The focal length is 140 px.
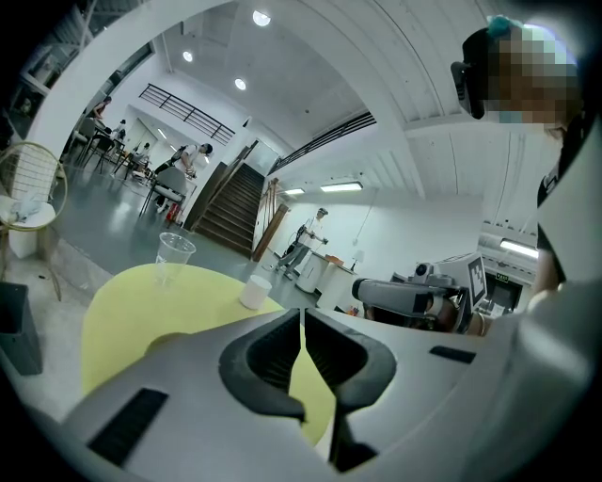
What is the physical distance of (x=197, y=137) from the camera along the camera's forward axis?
13.367 feet

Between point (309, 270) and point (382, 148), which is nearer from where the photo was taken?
point (382, 148)

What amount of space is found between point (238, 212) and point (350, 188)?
2645 mm

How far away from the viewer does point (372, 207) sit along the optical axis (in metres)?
2.698

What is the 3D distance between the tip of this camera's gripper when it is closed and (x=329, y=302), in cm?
216.4

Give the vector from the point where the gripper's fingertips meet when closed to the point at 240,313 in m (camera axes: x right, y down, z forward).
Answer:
(-0.191, 0.169, 0.275)

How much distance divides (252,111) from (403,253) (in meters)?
7.659

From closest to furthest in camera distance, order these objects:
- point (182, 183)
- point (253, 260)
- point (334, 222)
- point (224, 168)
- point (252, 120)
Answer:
point (182, 183), point (224, 168), point (253, 260), point (334, 222), point (252, 120)

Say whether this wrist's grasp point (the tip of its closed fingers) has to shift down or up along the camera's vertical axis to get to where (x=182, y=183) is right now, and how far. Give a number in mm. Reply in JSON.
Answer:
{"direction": "up", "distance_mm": 786}

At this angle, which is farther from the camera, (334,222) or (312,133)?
(312,133)

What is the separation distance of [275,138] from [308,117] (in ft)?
6.929

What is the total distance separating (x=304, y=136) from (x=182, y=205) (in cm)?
614.3

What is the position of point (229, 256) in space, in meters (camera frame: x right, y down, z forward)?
(-1.170, 0.277, 2.177)

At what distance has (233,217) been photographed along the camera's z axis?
10.090 feet

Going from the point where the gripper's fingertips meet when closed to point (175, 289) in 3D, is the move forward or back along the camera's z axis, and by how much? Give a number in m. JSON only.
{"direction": "forward", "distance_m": 0.185}

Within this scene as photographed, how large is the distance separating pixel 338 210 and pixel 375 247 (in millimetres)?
1456

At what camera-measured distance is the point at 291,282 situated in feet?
8.900

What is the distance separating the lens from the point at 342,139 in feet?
7.085

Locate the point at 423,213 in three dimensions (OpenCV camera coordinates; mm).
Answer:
(1953, -420, 1835)

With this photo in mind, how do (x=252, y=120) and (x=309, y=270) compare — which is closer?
(x=309, y=270)

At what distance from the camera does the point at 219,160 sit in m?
2.029

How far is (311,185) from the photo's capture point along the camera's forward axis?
4.237 m

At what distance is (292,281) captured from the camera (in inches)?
111.14

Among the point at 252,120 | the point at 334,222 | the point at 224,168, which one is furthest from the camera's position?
the point at 252,120

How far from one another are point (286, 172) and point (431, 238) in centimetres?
382.9

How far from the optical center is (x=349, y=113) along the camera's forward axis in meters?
3.779

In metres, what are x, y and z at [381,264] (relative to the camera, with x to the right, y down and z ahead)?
(1.292, 0.392, 2.092)
